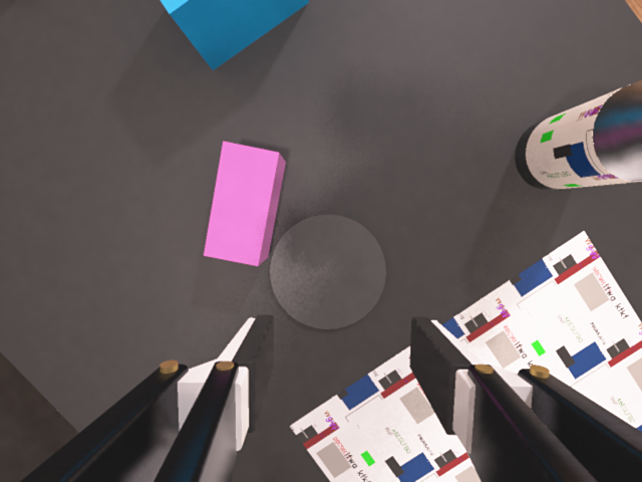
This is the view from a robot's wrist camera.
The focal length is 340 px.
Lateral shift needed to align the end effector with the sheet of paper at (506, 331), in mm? 148mm to the right.
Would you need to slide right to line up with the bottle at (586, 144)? Yes.
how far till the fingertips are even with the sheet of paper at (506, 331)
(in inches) 5.6in.
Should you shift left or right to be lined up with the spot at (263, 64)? Left.
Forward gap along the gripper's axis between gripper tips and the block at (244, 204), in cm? 10.0cm.
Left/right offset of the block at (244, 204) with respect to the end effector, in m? 0.061m to the left.
